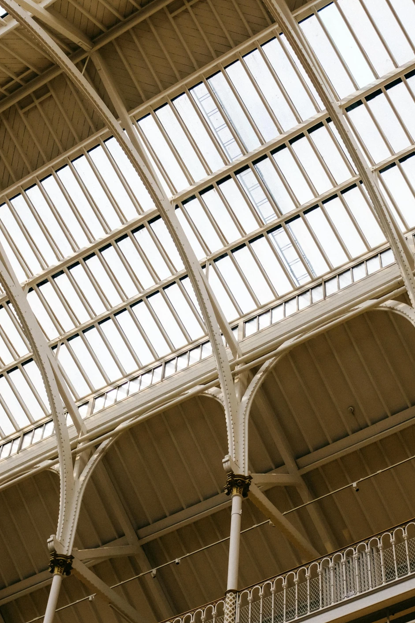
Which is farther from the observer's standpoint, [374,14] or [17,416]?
[17,416]

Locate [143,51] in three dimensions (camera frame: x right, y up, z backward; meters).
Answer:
(-1.67, 6.76, -24.08)

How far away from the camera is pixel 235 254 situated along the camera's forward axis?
25.1 meters

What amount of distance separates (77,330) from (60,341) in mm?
674

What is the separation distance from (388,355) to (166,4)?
34.5 ft

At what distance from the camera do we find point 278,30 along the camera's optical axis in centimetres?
2272

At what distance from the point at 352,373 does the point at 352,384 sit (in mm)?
298

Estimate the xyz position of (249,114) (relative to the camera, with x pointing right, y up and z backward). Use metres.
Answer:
(1.08, 5.08, -23.84)

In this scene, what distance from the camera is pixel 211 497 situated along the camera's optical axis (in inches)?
1007

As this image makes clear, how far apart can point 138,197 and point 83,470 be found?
732cm

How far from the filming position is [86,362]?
27.3m

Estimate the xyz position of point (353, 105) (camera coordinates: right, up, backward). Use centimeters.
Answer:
(367, 518, -2310)

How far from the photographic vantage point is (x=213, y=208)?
979 inches

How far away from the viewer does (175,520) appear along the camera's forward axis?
84.7 feet

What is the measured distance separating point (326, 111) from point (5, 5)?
792 cm

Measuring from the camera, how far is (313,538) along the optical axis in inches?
959

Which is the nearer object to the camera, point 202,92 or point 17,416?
point 202,92

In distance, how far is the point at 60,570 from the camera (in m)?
21.9

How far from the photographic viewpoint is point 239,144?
24.0m

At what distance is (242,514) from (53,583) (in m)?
5.90

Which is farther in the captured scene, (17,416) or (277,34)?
(17,416)
